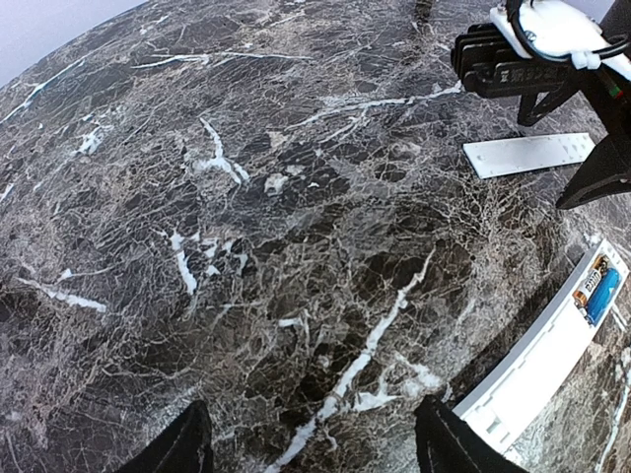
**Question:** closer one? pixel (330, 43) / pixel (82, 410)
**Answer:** Pixel (82, 410)

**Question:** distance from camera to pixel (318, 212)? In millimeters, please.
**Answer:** 189 mm

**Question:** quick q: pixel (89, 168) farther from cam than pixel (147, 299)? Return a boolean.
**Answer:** True

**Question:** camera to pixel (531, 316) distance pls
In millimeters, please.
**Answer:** 158 mm

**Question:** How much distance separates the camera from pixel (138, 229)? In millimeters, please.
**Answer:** 186 mm

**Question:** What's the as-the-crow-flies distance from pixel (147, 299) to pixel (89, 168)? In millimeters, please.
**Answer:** 119 mm

